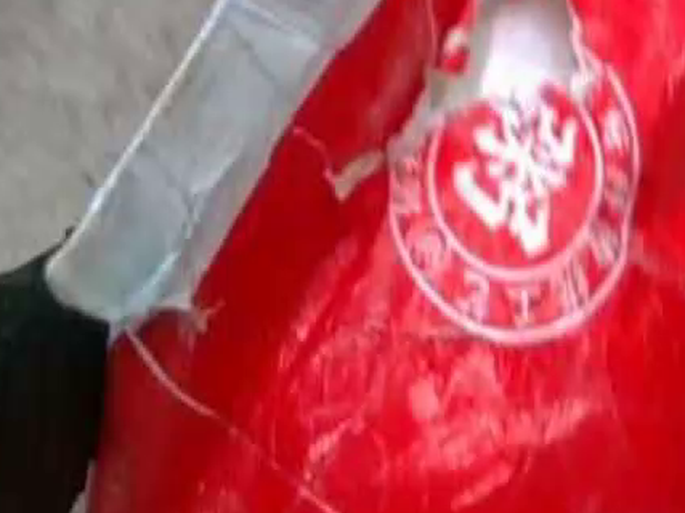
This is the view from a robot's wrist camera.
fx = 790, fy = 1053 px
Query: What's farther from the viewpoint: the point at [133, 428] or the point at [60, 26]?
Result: point at [60, 26]
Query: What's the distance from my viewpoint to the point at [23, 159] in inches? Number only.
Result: 6.8
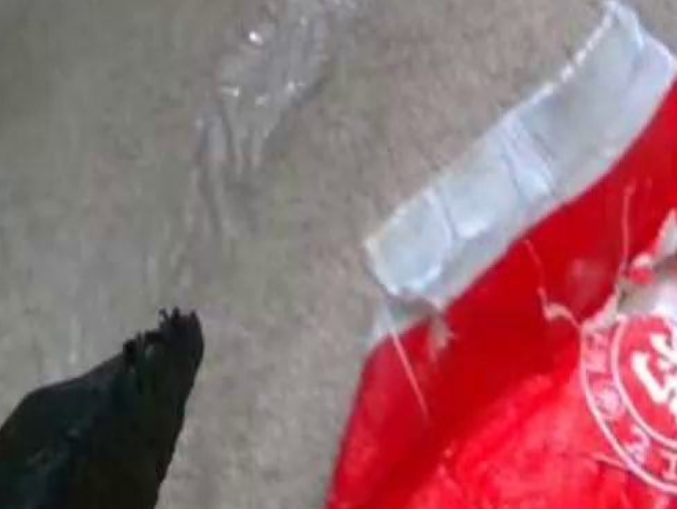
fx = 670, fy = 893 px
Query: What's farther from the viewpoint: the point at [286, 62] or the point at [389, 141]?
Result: point at [286, 62]
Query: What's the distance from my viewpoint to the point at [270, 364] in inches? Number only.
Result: 7.8
